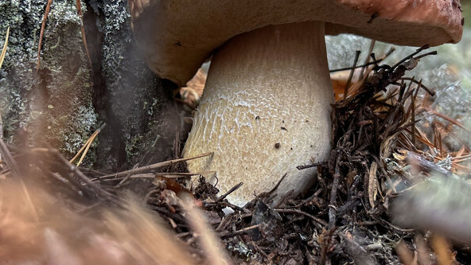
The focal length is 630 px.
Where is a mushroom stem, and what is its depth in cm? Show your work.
Position in the image: (266, 111)
Endpoints: (233, 201), (296, 23)
Size in pixels = sqrt((296 - 233)^2 + (201 - 23)^2) = 189 px
Physical size ≈ 8.0 cm
Distance = focal length * physical size / size in pixels = 630 * 8.0 / 189 = 26.7 cm
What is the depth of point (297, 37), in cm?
27.2
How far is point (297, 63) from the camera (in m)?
0.272
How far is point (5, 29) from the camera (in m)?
0.248
